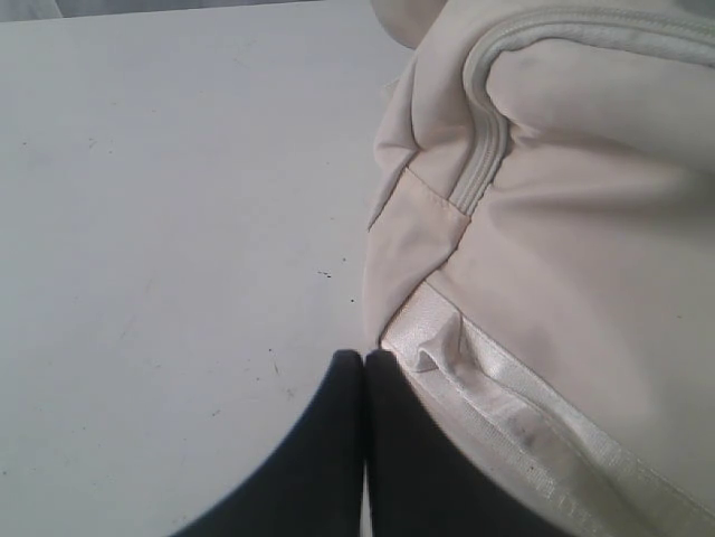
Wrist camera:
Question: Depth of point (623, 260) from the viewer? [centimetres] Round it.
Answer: 21 centimetres or so.

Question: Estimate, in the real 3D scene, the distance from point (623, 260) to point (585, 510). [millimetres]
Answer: Around 91 millimetres, point to point.

